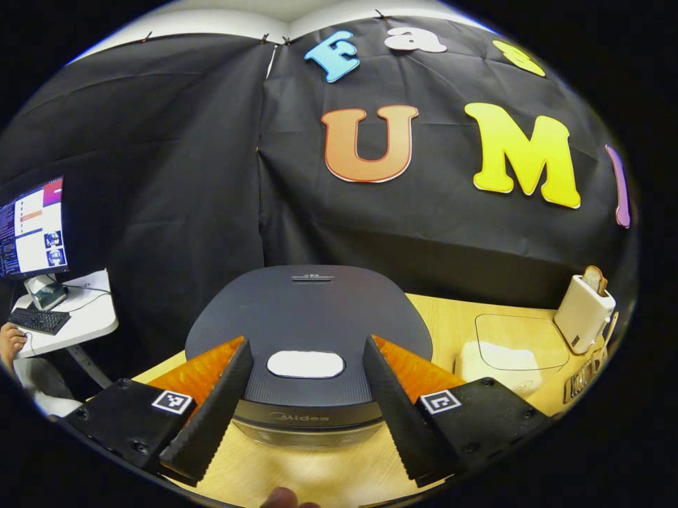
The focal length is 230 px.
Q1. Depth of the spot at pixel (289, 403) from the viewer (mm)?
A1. 100 millimeters.

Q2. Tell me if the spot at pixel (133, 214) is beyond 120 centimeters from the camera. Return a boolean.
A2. False

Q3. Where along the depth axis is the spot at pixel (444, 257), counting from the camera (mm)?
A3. 533 millimeters.

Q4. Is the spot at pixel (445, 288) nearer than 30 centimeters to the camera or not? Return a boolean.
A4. False

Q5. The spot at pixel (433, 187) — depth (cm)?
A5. 50.4 centimeters.

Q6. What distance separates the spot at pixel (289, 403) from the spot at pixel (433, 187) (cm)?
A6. 56.3 centimeters.

